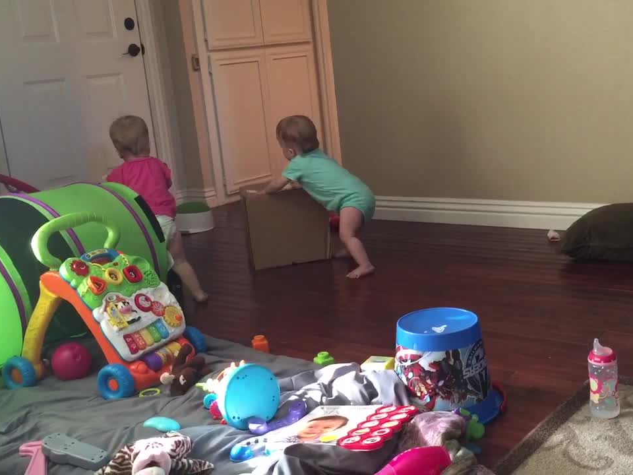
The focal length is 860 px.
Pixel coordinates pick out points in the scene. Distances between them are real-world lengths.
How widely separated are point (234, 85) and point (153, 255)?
2.47 meters

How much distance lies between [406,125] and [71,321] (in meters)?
1.95

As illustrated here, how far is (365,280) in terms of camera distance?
3214 mm

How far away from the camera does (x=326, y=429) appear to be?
6.09 ft

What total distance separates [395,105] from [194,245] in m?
1.15

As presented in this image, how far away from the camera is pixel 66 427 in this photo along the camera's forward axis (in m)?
2.12

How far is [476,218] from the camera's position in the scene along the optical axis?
3.90m

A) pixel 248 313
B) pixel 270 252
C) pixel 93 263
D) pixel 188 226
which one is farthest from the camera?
pixel 188 226

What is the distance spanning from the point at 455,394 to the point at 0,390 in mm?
1289

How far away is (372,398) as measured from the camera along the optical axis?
2.02 metres

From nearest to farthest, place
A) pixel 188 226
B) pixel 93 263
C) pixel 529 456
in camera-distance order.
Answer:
pixel 529 456 < pixel 93 263 < pixel 188 226

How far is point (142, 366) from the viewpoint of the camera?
235 centimetres

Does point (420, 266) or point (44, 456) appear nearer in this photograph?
point (44, 456)

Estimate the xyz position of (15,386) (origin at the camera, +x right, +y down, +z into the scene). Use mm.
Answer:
(-840, 417, 2433)

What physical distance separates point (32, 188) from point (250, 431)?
6.37 feet

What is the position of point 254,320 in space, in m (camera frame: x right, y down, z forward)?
(-0.21, 0.28, 2.89)

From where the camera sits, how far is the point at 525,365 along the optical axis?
223 cm

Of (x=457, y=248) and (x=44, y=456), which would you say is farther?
(x=457, y=248)

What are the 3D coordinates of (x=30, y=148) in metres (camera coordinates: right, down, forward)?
(-1.47, -0.45, 4.46)

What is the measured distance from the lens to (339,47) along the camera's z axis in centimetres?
420

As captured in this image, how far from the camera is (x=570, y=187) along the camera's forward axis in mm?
3605

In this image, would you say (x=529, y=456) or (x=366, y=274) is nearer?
(x=529, y=456)

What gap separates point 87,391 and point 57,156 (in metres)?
2.47
